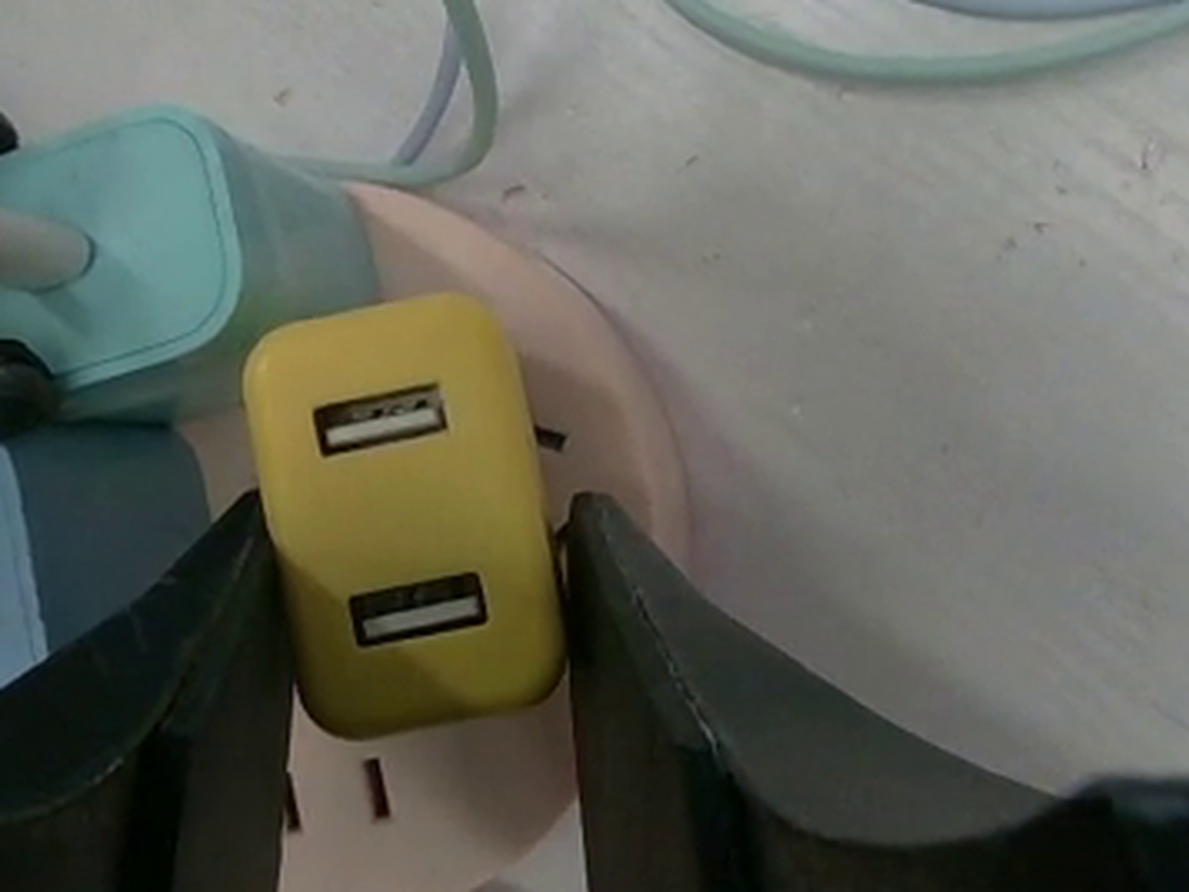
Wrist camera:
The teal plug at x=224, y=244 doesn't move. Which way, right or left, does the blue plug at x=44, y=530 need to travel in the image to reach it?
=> Right.
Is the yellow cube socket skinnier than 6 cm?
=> Yes.
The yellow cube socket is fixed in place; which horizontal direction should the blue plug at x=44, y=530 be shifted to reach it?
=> Right.
